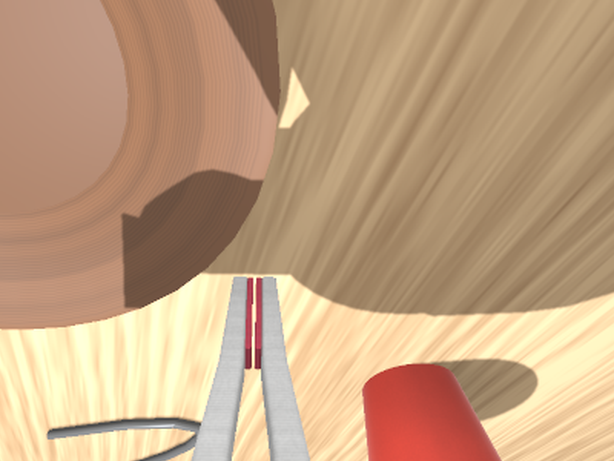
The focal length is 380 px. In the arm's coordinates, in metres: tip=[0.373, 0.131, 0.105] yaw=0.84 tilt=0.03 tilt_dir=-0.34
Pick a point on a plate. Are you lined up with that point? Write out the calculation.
Plate: at (16, 108)
Spot straight below the gripper: (254, 253)
Offset right in the image ≈ -0.058 m
Offset up in the image ≈ 0.054 m
Image right, in the arm's axes = (cos(yaw), sin(yaw)) = (cos(0.84), sin(0.84)) = (0.667, 0.745)
Image up, in the arm's axes = (-sin(yaw), cos(yaw)) = (-0.745, 0.667)
Move = offset right * image right + offset up * image up = -0.058 * (0.667, 0.745) + 0.054 * (-0.745, 0.667) = (-0.079, -0.007) m
Target = tip + move = (0.373, 0.131) + (-0.079, -0.007) = (0.294, 0.124) m
Distance to move = sqrt((-0.079)^2 + (-0.007)^2) = 0.079 m
Lined up (within 0.02 m)? 0.079 >= 0.02, so no
